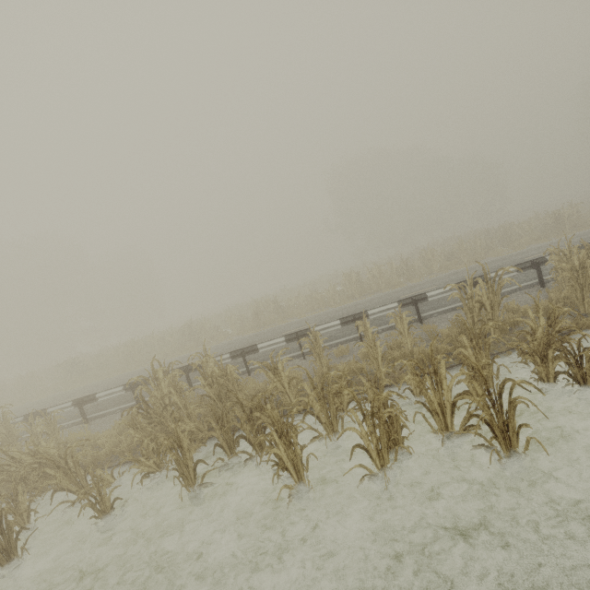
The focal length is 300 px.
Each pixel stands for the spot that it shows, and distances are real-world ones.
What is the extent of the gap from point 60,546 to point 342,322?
8.53 meters

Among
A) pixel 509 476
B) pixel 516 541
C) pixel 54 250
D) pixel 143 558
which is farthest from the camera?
pixel 54 250

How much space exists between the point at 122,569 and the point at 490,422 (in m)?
6.17

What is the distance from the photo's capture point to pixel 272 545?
4352 millimetres

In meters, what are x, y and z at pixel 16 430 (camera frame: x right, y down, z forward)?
(-8.52, 4.13, 9.02)

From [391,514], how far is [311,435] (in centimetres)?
247

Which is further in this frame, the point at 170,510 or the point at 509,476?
the point at 170,510

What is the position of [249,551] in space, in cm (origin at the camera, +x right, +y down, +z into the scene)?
(-67, 380, 436)

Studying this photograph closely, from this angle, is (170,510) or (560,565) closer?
(560,565)

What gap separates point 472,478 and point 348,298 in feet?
51.8

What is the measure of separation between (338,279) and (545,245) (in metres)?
19.8

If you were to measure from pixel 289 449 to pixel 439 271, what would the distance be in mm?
18045

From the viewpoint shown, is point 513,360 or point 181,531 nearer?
point 181,531

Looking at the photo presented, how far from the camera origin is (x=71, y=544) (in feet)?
18.9

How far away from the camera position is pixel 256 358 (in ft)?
37.3

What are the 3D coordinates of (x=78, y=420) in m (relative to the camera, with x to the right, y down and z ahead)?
(-7.92, 4.61, 10.81)

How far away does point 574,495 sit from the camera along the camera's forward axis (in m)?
3.70

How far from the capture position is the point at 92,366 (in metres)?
21.7

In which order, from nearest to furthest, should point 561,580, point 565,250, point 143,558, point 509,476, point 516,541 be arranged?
point 561,580 < point 516,541 < point 509,476 < point 143,558 < point 565,250

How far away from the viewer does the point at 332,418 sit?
5641 millimetres

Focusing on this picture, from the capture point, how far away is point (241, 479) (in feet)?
19.9
